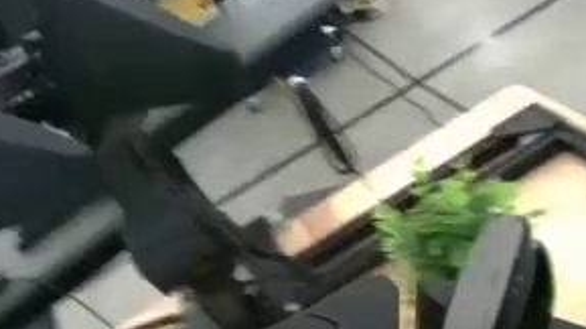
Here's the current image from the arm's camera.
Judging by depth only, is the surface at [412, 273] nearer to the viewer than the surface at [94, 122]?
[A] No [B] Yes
A
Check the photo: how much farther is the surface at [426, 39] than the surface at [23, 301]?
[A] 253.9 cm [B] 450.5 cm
A
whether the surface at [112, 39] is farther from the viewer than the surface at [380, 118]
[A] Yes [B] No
B
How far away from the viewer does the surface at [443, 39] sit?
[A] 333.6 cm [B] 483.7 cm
A
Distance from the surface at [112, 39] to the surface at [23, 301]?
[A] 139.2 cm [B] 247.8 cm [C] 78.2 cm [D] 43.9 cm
C
